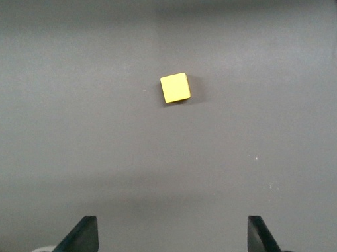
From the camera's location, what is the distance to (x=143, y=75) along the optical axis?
21.99 inches

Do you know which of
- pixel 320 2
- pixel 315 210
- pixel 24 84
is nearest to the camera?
pixel 320 2

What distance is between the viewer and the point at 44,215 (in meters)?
0.624

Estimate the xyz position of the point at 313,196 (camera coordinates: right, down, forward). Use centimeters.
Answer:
(32.3, 15.6, 54.4)

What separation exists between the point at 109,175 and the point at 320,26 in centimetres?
55.3

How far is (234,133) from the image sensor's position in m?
0.550

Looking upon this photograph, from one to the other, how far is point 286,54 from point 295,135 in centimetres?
17.3

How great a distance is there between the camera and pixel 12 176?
24.49 inches

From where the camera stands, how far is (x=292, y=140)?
0.536m

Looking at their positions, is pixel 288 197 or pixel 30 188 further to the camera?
pixel 30 188

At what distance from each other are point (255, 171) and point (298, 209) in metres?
0.135

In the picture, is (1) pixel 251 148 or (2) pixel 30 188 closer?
(1) pixel 251 148

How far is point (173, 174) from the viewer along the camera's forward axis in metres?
0.575

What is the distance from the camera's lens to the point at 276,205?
556mm

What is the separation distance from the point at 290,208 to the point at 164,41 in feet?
1.512

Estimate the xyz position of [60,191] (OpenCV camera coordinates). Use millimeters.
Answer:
(-255, 156, 612)

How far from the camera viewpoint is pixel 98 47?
563 millimetres

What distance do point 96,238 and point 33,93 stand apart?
0.529 metres

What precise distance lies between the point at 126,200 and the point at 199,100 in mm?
284

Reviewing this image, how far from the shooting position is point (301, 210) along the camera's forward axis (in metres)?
0.550

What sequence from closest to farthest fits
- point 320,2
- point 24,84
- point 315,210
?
point 320,2
point 315,210
point 24,84

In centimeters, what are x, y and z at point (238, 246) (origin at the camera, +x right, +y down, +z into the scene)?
(16.4, 28.3, 57.7)

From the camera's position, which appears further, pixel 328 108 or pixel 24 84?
pixel 24 84
